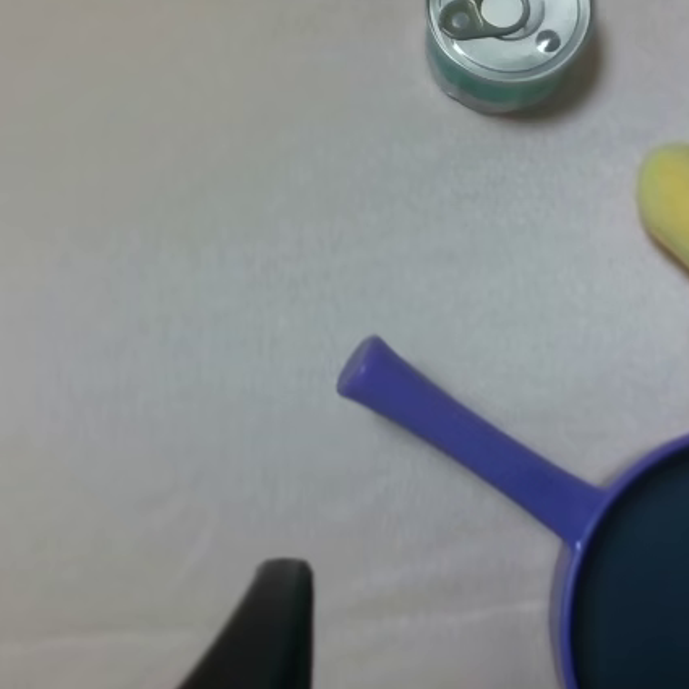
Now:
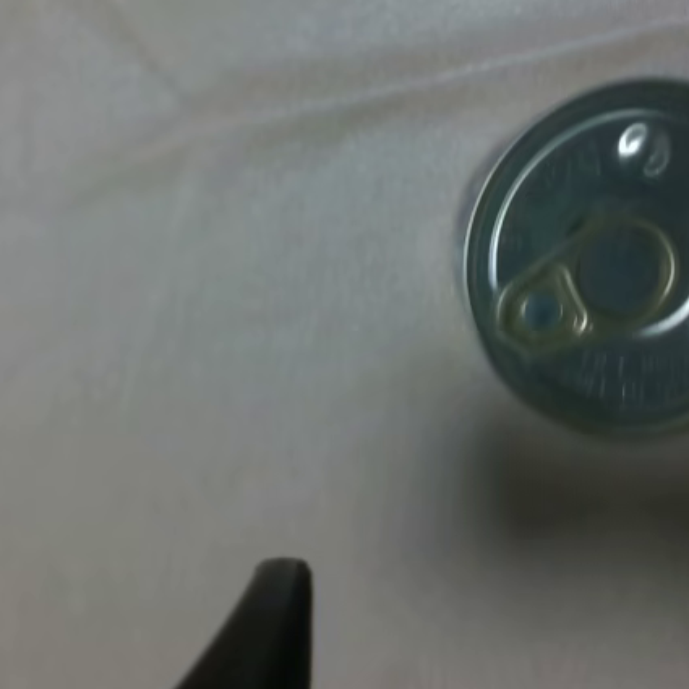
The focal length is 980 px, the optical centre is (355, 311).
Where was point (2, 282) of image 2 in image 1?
[179, 15]
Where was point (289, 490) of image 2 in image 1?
[314, 150]
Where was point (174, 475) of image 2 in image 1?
[250, 131]
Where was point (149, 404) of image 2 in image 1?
[244, 90]
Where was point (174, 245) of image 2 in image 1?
[273, 9]
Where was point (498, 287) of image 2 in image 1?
[442, 16]
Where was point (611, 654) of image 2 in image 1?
[493, 277]
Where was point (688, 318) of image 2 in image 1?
[540, 43]
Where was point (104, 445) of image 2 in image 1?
[215, 108]
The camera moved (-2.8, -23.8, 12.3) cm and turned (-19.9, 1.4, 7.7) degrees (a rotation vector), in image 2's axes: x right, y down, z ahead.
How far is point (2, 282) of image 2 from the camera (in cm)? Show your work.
Same point in image 1: (179, 15)
Lens distortion: small
Without the rotation = (179, 15) rotated by (19.9, -1.4, -7.7) degrees = (47, -385)
Shift in y = -385 - 282 = -667 px
Pixels from centre = -385 - 311 = -696 px
Depth = (focal length · move down - pixels from centre · move ahead) / shift = (980 · (-23.8) - (-696) · 12.3) / (-667) = (-23324 - (-8560.8)) / (-667) = -14763.2 / (-667) = 22.1 cm
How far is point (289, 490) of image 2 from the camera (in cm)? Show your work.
Same point in image 1: (314, 150)
Lens distortion: small
Without the rotation = (314, 150) rotated by (19.9, -1.4, -7.7) degrees = (234, -227)
Shift in y = -227 - 490 = -717 px
Pixels from centre = -227 - 311 = -538 px
Depth = (focal length · move down - pixels from centre · move ahead) / shift = (980 · (-23.8) - (-538) · 12.3) / (-717) = (-23324 - (-6617.4)) / (-717) = -16706.6 / (-717) = 23.3 cm
